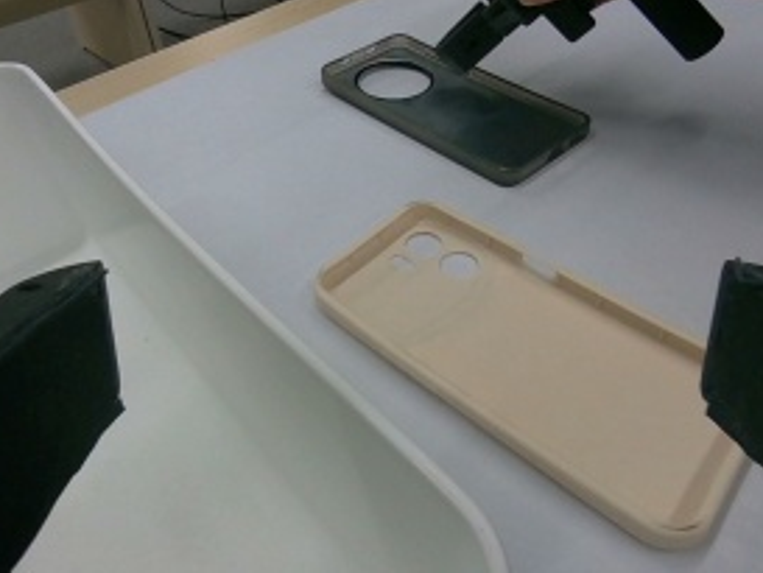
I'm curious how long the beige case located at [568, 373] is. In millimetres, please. 169
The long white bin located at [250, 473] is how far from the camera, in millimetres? 210
